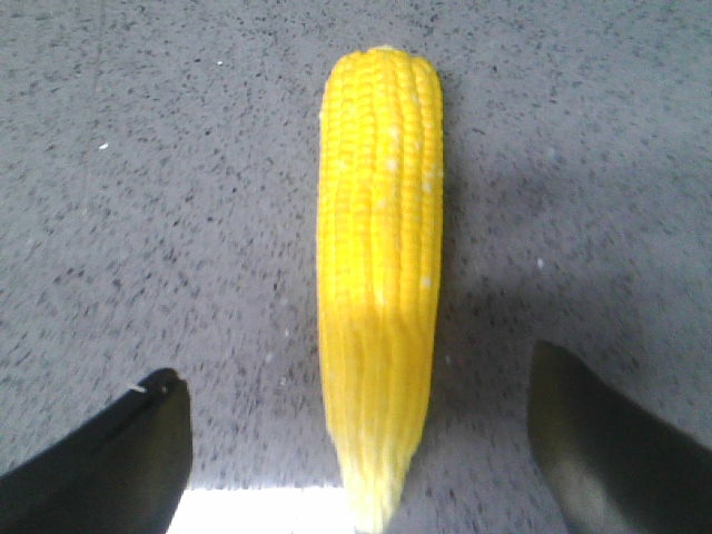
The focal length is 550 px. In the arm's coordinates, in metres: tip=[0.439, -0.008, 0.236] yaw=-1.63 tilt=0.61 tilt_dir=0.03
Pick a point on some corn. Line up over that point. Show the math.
Corn: pixel (379, 225)
Where the gripper would land: (380, 400)
Error right in the picture ≈ 0.002 m
Error up in the picture ≈ 0.063 m
Picture right, in the arm's axes = (cos(yaw), sin(yaw)) = (cos(-1.63), sin(-1.63)) = (-0.059, -0.998)
Picture up, in the arm's axes = (-sin(yaw), cos(yaw)) = (0.998, -0.059)
Move = error right × picture right + error up × picture up = 0.002 × (-0.059, -0.998) + 0.063 × (0.998, -0.059) = (0.063, -0.006) m
New position = tip + move = (0.439, -0.008) + (0.063, -0.006) = (0.502, -0.014) m
Length of the move = √(0.063² + (-0.006)²) = 0.063 m
Lined up to begin with (within 0.02 m)? 0.063 ≥ 0.02, so no
